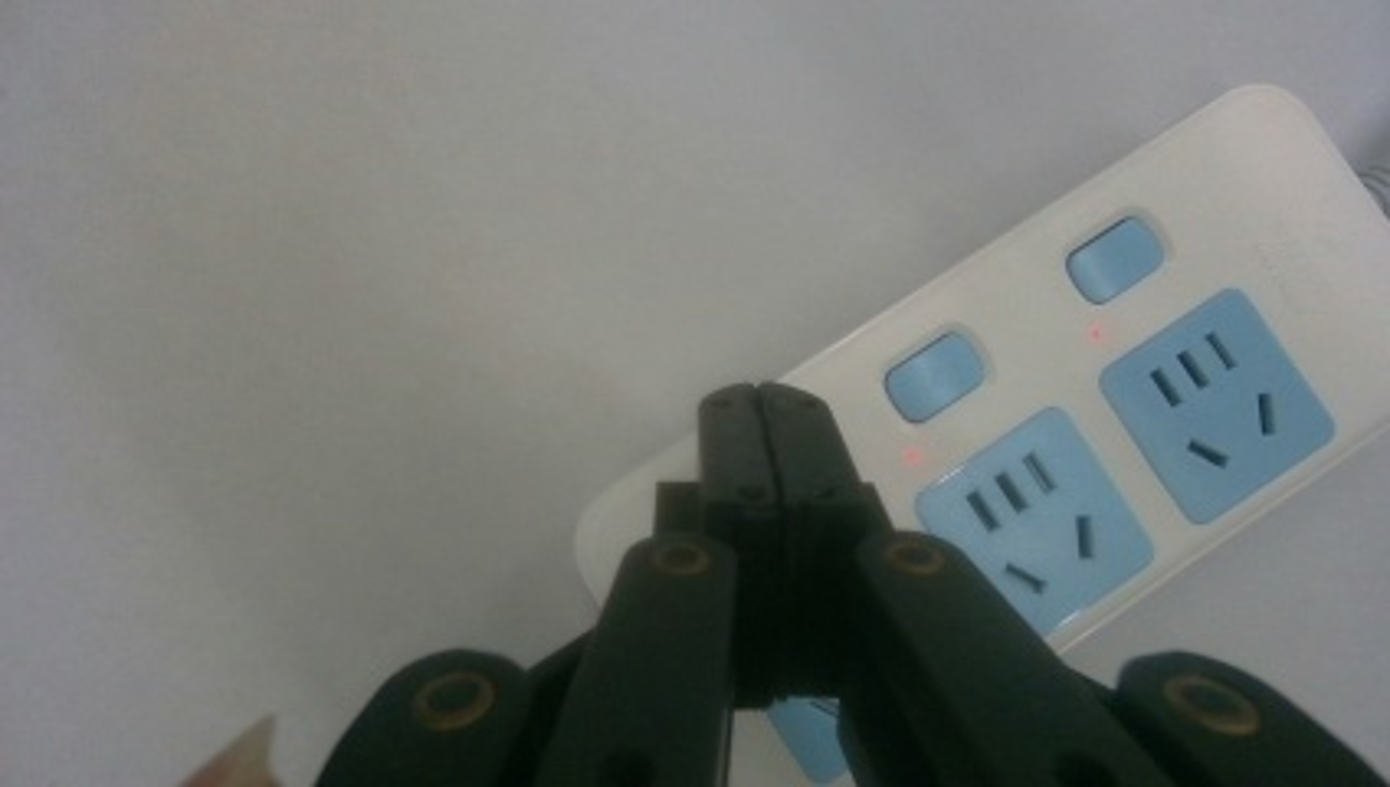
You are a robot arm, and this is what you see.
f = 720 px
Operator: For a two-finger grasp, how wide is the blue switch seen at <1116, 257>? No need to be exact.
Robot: 1 centimetre
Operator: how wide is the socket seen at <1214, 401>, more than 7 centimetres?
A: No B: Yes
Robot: A: No
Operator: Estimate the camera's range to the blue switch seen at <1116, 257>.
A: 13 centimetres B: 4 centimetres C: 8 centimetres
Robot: A: 13 centimetres
